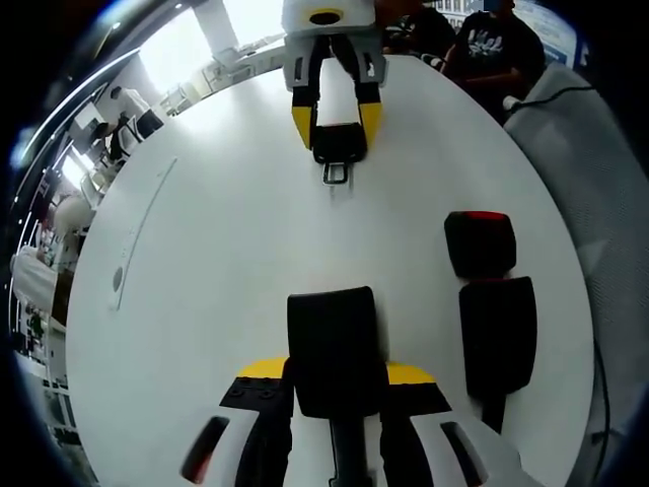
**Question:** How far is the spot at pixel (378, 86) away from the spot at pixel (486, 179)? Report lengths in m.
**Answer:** 0.139m

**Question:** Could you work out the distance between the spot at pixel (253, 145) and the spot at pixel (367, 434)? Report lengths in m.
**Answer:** 0.322m

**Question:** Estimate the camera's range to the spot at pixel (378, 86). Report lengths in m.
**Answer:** 0.151m

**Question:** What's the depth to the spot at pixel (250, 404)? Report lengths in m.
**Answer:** 0.062m

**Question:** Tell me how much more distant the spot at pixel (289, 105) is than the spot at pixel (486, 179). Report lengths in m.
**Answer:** 0.113m

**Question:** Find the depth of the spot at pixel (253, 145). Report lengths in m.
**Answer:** 0.240m

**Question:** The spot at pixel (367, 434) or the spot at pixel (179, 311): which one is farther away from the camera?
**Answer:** The spot at pixel (179, 311)

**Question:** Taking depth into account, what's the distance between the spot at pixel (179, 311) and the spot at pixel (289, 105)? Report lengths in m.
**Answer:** 0.333m

